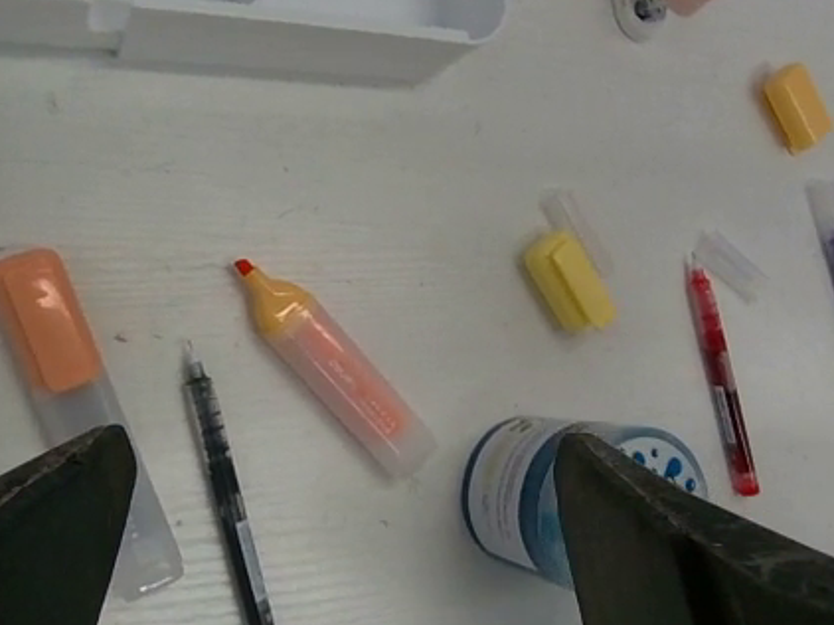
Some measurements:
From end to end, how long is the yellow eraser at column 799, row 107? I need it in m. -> approx. 0.040 m
